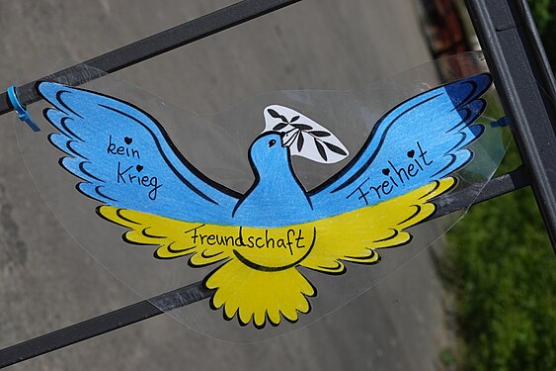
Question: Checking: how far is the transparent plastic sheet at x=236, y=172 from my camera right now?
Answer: Estimated at 75.2 cm.

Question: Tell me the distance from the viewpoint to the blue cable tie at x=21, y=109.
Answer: 76.3 cm from the camera.

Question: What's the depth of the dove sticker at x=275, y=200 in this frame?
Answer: That's 74.3 cm.

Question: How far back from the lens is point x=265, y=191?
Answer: Approximately 74.3 cm.

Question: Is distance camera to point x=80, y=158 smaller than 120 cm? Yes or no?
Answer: Yes.

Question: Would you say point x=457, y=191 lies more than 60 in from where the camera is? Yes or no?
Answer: No.

